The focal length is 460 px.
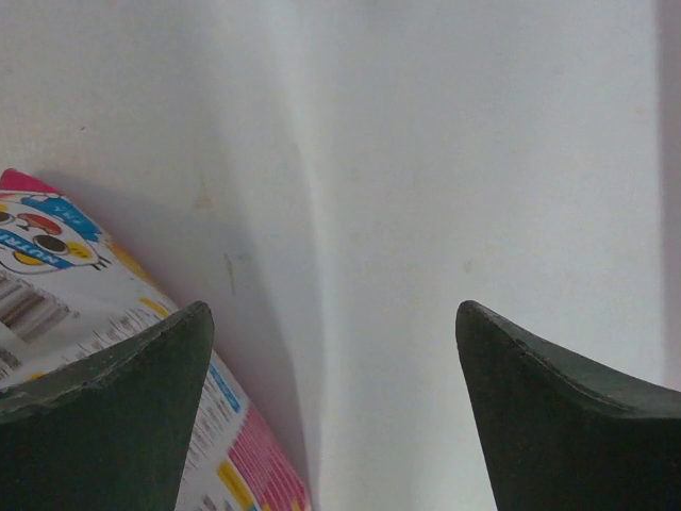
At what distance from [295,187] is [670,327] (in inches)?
9.13

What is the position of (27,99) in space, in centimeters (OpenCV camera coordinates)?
(-19.1, -9.5, 27.4)

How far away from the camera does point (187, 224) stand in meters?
0.276

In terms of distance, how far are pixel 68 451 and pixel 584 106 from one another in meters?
0.269

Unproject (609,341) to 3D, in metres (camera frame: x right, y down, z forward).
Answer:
(0.154, 0.049, 0.263)

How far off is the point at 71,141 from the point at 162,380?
23.0 cm

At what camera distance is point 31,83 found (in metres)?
0.272

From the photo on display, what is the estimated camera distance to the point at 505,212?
0.845ft

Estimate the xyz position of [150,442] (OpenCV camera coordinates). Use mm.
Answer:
(-43, 42, 101)

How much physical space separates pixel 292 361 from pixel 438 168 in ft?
0.475

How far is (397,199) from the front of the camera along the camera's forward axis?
0.859 feet

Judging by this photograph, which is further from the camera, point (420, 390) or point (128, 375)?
point (420, 390)

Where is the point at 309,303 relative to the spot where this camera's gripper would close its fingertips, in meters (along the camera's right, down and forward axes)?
(-0.016, 0.011, 0.128)

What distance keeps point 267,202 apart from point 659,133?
0.714ft

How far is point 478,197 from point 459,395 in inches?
4.67

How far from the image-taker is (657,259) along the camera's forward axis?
25.4cm

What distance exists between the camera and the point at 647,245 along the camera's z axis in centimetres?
25.3

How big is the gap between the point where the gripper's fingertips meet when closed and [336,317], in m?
0.129

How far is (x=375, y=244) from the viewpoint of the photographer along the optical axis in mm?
267

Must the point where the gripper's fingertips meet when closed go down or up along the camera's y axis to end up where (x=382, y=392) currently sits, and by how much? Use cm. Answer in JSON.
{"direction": "down", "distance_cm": 6.6}

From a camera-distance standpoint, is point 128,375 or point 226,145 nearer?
point 128,375

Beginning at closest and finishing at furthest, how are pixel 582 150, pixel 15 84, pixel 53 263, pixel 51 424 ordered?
pixel 51 424
pixel 53 263
pixel 582 150
pixel 15 84

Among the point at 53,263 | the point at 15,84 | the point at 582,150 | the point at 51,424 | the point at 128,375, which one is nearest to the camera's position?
the point at 51,424

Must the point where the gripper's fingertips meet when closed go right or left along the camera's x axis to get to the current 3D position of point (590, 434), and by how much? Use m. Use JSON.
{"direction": "right", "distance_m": 0.042}

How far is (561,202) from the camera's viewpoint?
0.254 metres

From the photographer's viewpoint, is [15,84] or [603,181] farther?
[15,84]

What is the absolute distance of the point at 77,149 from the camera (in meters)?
0.276
